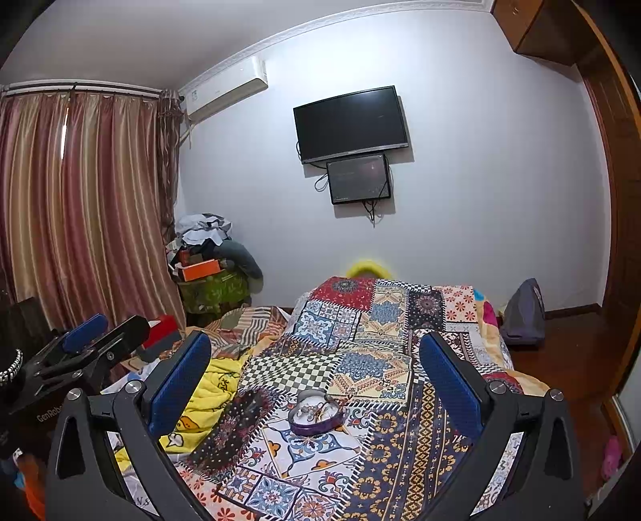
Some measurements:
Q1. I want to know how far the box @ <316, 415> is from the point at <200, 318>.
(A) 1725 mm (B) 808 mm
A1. A

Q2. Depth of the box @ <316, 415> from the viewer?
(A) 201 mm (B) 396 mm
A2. B

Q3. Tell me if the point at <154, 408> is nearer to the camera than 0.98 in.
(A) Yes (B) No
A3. B

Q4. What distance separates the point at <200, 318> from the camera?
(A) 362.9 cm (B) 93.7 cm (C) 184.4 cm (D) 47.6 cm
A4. C

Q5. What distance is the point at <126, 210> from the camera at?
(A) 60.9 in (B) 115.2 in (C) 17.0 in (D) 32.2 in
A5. A

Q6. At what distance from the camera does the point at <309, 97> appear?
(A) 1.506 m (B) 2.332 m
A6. A

